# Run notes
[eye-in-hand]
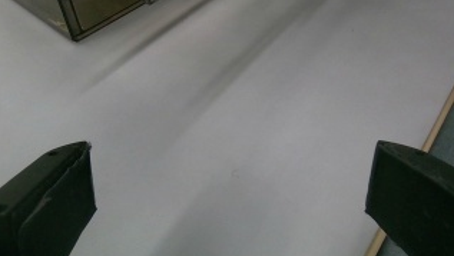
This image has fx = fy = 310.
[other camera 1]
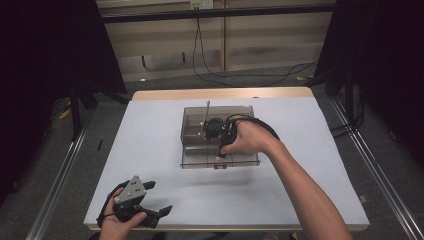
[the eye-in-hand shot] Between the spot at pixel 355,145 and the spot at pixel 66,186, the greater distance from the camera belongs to the spot at pixel 355,145.
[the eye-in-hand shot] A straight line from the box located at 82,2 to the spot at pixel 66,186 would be 17.4 centimetres long.
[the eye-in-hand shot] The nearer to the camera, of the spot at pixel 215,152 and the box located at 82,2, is the spot at pixel 215,152.
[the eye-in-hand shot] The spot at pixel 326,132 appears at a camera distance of 19.2 centimetres.
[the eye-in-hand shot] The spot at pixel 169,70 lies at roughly 21.0 centimetres from the camera.
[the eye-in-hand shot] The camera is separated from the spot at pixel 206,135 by 18.2 centimetres.
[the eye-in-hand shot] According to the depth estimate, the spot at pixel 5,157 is 16.0 centimetres from the camera.
